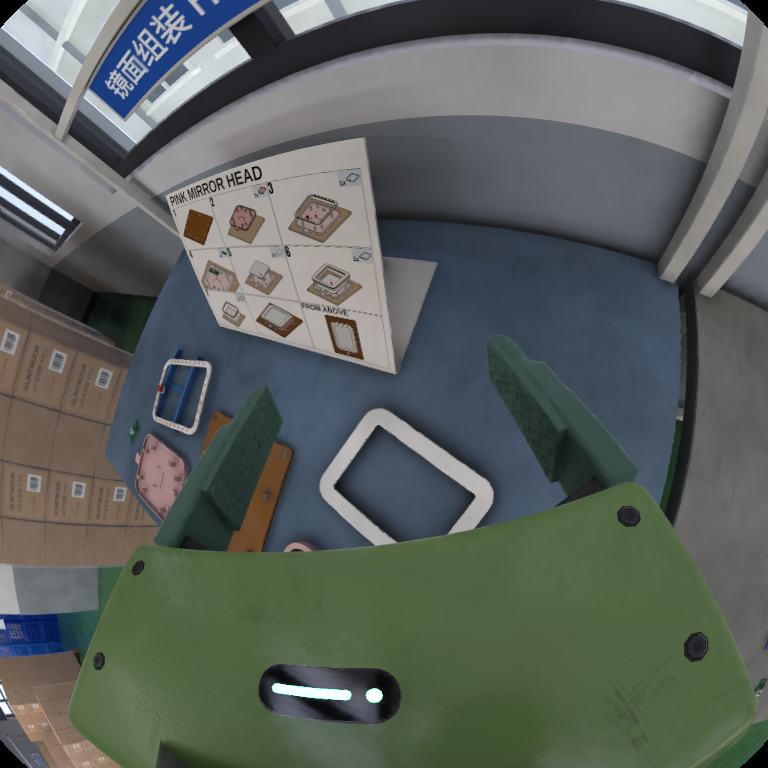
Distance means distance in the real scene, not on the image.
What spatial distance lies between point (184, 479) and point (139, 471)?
219 millimetres

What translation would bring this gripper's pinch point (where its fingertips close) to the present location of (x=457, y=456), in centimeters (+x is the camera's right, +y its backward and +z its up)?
(9.6, -23.7, -9.2)

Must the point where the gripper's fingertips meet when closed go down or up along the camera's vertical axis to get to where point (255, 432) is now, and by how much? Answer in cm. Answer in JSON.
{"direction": "down", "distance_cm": 2.1}

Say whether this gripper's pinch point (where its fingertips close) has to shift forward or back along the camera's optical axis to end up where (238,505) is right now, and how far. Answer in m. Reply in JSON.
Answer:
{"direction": "back", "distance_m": 0.046}

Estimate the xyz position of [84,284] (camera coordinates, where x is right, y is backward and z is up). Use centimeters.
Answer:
(-443.8, -300.5, 147.4)

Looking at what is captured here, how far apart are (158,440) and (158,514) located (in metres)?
0.169

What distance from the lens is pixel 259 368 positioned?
0.536 metres

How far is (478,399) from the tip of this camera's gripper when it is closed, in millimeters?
278

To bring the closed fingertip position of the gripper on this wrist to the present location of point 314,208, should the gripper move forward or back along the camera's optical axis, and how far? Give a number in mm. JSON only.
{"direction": "forward", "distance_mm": 158}

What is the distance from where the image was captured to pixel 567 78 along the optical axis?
179mm

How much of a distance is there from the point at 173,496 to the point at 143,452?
187 mm

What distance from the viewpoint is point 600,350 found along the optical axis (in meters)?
0.351

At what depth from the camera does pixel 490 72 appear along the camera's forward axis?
0.213 metres

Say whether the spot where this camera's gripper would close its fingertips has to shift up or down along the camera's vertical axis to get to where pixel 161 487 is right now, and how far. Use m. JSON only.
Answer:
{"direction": "down", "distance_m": 0.231}

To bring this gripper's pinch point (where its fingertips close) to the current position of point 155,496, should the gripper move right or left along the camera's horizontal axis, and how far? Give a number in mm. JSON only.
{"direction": "left", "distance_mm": 518}

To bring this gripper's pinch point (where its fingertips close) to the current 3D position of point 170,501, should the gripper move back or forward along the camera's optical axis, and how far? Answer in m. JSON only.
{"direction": "forward", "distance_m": 0.388}

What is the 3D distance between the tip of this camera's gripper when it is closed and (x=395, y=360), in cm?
30.1

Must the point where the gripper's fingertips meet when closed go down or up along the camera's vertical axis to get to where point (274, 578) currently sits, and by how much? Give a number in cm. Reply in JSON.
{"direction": "down", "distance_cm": 3.3}

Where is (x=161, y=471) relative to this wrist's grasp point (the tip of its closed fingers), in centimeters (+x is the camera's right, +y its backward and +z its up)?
(-49.5, -42.0, -19.7)

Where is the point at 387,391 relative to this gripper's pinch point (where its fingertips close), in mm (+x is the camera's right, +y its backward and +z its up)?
(8, -293, -11)
